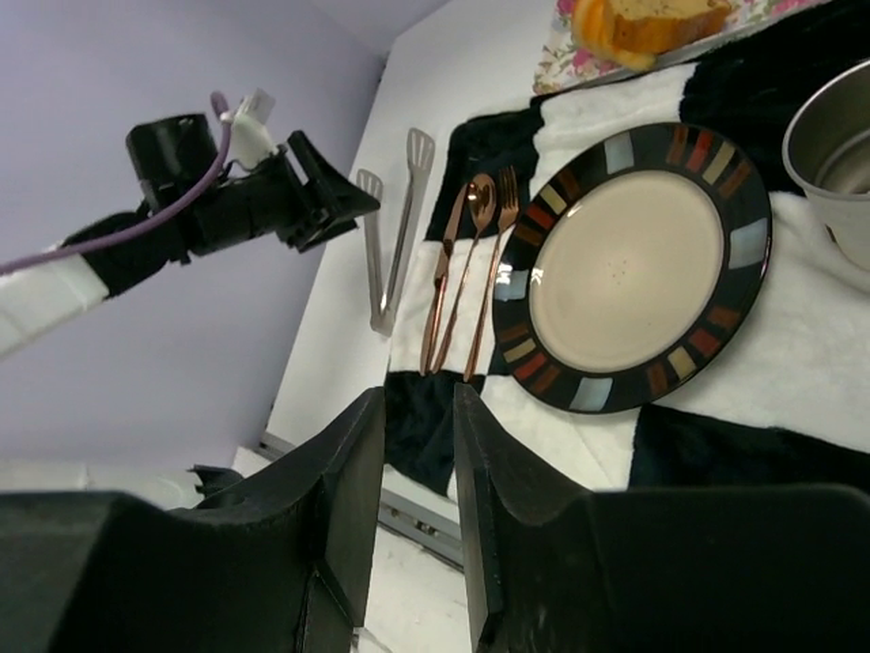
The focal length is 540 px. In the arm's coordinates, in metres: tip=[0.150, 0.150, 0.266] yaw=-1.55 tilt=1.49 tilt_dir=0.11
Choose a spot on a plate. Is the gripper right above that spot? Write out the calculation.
Plate: at (632, 265)
Where the gripper would land: (759, 525)
Error right in the picture ≈ -0.025 m
Error up in the picture ≈ 0.187 m
Picture right, in the arm's axes = (cos(yaw), sin(yaw)) = (cos(-1.55), sin(-1.55)) = (0.021, -1.000)
Picture up, in the arm's axes = (-sin(yaw), cos(yaw)) = (1.000, 0.021)
Move = error right × picture right + error up × picture up = -0.025 × (0.021, -1.000) + 0.187 × (1.000, 0.021) = (0.186, 0.029) m
Goal = tip + move = (0.150, 0.150) + (0.186, 0.029) = (0.336, 0.179) m
Length of the move = √(0.186² + 0.029²) = 0.188 m
Lined up (within 0.02 m)? 0.188 ≥ 0.02, so no
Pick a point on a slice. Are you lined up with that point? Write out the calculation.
Slice: at (642, 26)
Where the gripper would land: (759, 525)
Error right in the picture ≈ 0.050 m, ignoring height (the point only appears left of the landing spot because of the viewpoint)
Error up in the picture ≈ 0.354 m
Picture right, in the arm's axes = (cos(yaw), sin(yaw)) = (cos(-1.55), sin(-1.55)) = (0.021, -1.000)
Picture up, in the arm's axes = (-sin(yaw), cos(yaw)) = (1.000, 0.021)
Move = error right × picture right + error up × picture up = 0.050 × (0.021, -1.000) + 0.354 × (1.000, 0.021) = (0.355, -0.043) m
Goal = tip + move = (0.150, 0.150) + (0.355, -0.043) = (0.505, 0.107) m
Length of the move = √(0.355² + (-0.043)²) = 0.358 m
Lined up (within 0.02 m)? 0.358 ≥ 0.02, so no
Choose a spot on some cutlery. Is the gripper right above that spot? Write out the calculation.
Cutlery: at (509, 193)
Where the gripper would land: (759, 525)
Error right in the picture ≈ -0.122 m
Error up in the picture ≈ 0.334 m
Picture right, in the arm's axes = (cos(yaw), sin(yaw)) = (cos(-1.55), sin(-1.55)) = (0.021, -1.000)
Picture up, in the arm's axes = (-sin(yaw), cos(yaw)) = (1.000, 0.021)
Move = error right × picture right + error up × picture up = -0.122 × (0.021, -1.000) + 0.334 × (1.000, 0.021) = (0.331, 0.129) m
Goal = tip + move = (0.150, 0.150) + (0.331, 0.129) = (0.481, 0.279) m
Length of the move = √(0.331² + 0.129²) = 0.355 m
Lined up (within 0.02 m)? 0.355 ≥ 0.02, so no
